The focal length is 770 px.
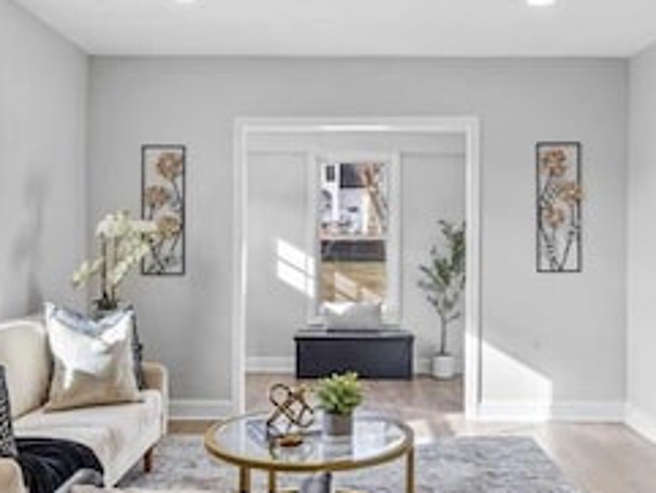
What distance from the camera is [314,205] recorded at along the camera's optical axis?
7891 millimetres

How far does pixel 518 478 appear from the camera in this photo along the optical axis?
3.97 meters

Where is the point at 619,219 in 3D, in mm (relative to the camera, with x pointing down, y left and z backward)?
(-188, -2026, -5279)

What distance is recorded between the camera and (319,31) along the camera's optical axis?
4713 mm

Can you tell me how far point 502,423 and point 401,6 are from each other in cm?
282

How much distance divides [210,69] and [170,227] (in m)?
1.13

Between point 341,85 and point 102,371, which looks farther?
point 341,85

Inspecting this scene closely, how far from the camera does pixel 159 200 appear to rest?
5411 mm

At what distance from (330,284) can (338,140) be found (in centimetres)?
148

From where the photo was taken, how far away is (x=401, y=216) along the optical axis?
785 cm

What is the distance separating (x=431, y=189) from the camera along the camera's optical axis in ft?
25.8

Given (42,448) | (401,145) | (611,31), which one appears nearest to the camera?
(42,448)

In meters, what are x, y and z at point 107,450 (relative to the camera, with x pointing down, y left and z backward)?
(0.84, 0.90, -3.22)

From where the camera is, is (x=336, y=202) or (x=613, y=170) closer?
(x=613, y=170)

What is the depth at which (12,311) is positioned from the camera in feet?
14.1

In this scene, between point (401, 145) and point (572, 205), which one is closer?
point (572, 205)

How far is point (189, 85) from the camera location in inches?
213

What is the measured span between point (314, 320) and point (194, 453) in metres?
3.46

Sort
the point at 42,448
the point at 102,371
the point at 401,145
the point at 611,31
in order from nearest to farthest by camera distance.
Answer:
the point at 42,448 < the point at 102,371 < the point at 611,31 < the point at 401,145

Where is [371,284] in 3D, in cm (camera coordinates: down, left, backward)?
(39, -46, -794)

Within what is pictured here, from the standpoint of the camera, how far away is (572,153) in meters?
5.28

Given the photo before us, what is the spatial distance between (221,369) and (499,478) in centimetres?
218

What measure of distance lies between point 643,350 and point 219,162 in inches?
123
